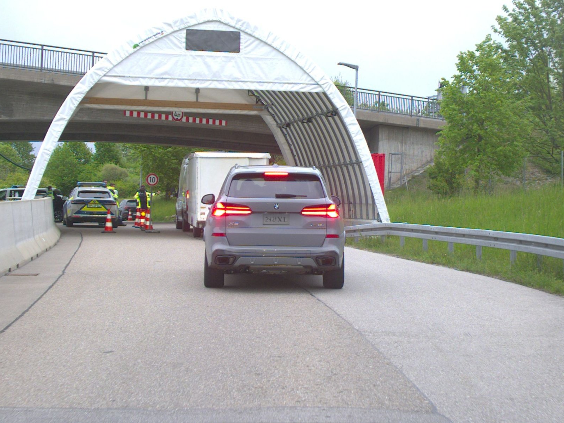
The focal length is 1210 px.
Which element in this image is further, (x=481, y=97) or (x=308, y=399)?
(x=481, y=97)

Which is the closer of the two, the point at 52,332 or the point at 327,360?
the point at 327,360

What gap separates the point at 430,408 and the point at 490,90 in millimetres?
38926

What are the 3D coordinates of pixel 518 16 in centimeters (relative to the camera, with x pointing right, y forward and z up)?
(1036, 5281, 847)

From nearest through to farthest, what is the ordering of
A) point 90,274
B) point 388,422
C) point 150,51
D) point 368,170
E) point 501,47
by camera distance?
point 388,422 → point 90,274 → point 150,51 → point 368,170 → point 501,47

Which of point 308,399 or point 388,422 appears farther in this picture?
point 308,399

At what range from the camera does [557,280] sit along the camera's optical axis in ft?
58.1

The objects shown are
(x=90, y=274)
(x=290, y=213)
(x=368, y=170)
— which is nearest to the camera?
(x=290, y=213)

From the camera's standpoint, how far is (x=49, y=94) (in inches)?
2125

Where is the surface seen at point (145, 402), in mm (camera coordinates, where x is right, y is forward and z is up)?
(-952, 8405, -1316)

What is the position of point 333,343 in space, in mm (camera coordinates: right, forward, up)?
(486, 11472, -1247)

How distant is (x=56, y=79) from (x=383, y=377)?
44.1 metres

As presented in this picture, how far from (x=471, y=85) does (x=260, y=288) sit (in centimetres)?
3043

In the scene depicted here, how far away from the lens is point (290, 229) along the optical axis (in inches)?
628

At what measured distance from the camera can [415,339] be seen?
11910mm

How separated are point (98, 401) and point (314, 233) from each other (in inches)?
306

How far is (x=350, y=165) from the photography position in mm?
39490

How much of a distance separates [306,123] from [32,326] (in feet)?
102

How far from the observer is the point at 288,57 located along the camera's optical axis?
35.7 meters

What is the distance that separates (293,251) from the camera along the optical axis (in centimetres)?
1599

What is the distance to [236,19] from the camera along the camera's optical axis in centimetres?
3532

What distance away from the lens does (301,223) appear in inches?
629

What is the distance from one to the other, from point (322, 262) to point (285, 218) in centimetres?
75
